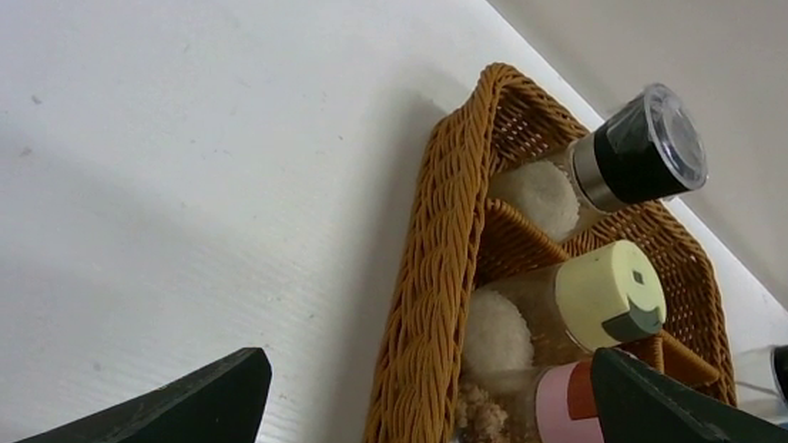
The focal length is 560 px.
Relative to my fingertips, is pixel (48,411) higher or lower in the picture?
lower
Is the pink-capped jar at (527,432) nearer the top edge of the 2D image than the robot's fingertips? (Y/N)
N
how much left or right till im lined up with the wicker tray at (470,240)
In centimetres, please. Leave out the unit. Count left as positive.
-1.8
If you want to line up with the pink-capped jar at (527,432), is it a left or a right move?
right
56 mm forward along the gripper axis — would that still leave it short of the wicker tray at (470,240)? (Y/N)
Y
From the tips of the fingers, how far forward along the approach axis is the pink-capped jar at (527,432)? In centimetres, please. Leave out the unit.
2.2
